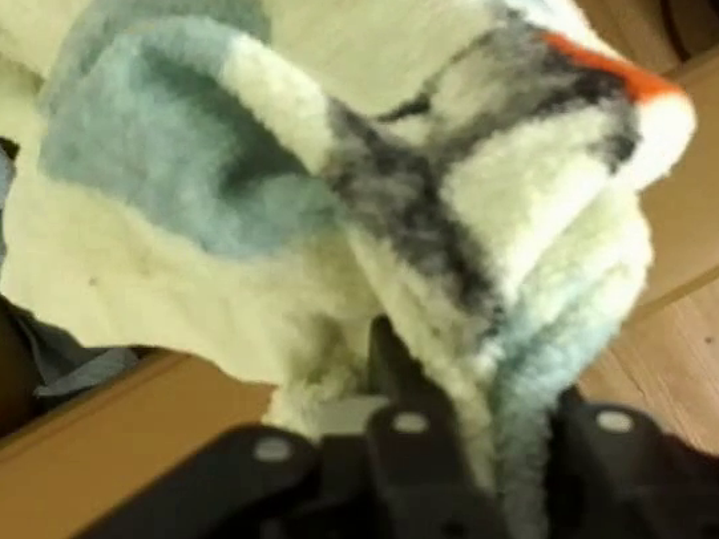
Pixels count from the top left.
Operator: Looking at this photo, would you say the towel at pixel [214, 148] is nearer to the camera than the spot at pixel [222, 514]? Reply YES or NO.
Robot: NO
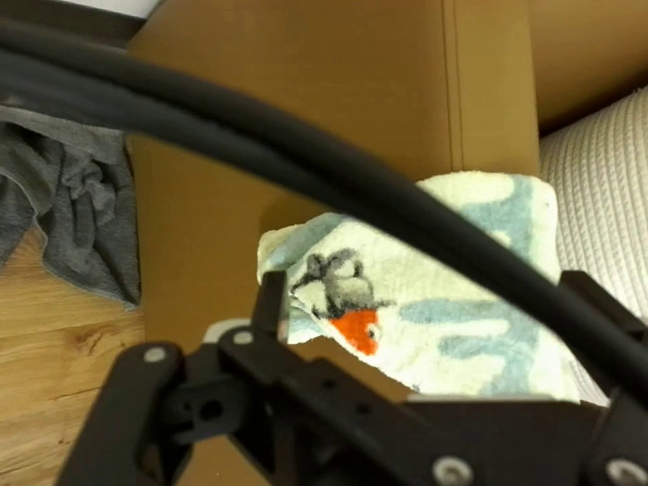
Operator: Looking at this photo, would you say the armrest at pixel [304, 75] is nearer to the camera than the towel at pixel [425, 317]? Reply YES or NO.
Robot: NO
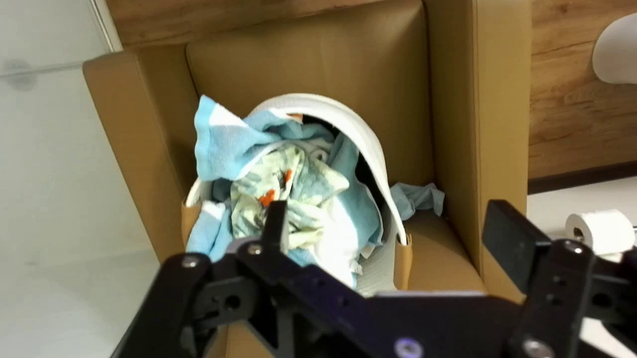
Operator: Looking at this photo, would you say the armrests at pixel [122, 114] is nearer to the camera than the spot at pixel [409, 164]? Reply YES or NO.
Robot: YES
